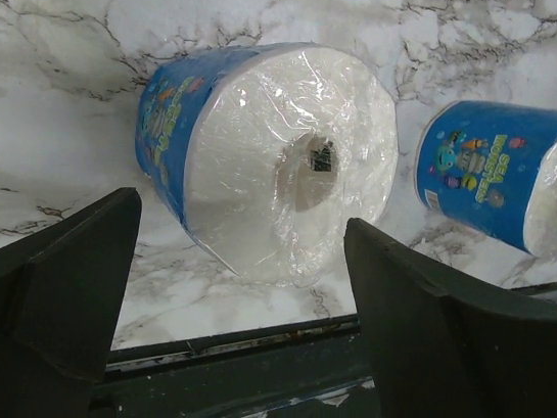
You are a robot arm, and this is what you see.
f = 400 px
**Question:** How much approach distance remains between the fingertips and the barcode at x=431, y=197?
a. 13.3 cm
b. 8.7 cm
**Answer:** a.

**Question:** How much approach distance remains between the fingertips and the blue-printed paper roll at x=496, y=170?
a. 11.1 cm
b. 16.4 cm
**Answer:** a.

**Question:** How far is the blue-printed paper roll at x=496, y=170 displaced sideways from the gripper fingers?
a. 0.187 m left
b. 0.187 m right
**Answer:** b.

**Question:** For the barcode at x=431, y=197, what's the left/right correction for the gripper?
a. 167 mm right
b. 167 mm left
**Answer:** a.

